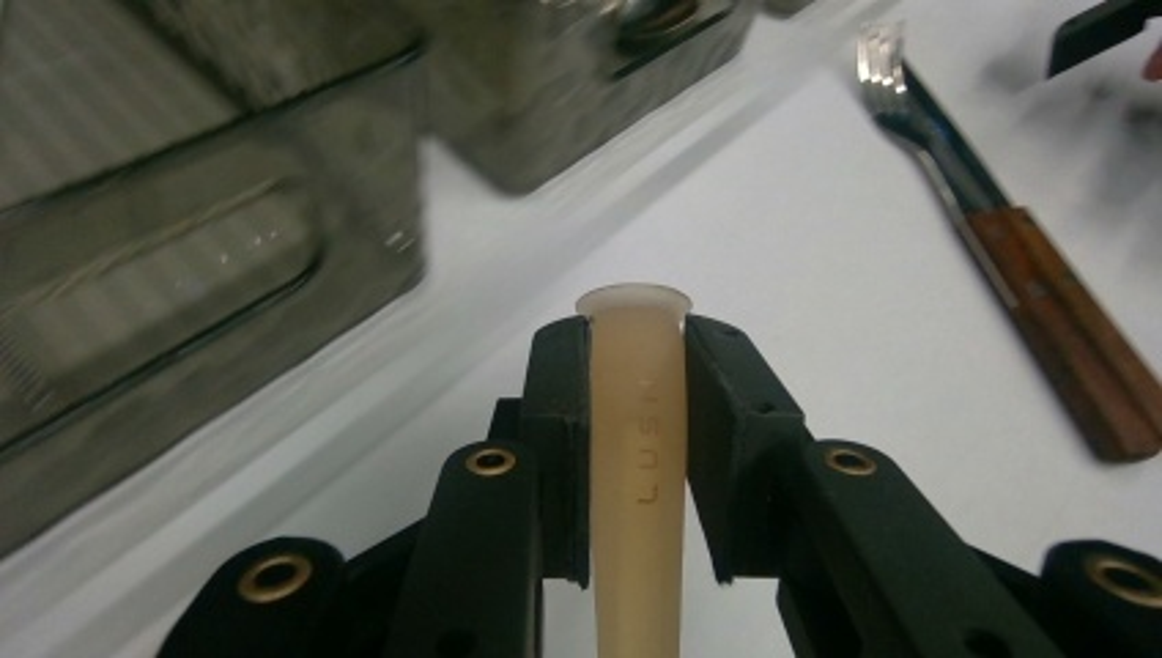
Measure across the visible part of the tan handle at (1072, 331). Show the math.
Physical size ≈ 9.6 cm
Opposite edges: (998, 212), (1150, 456)
Apparent size = √((1150 − 998)² + (456 − 212)²) = 287 px
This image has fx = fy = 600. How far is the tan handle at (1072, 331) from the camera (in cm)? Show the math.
Depth = focal length × physical size ÷ apparent size = 600 × 9.6 ÷ 287 = 20.1 cm
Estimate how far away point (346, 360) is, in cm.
16.2
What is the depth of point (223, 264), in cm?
16.8
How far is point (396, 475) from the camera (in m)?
0.148
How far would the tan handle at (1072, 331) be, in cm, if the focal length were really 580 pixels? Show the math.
Depth = focal length × physical size ÷ apparent size = 580 × 9.6 ÷ 287 = 19.4 cm
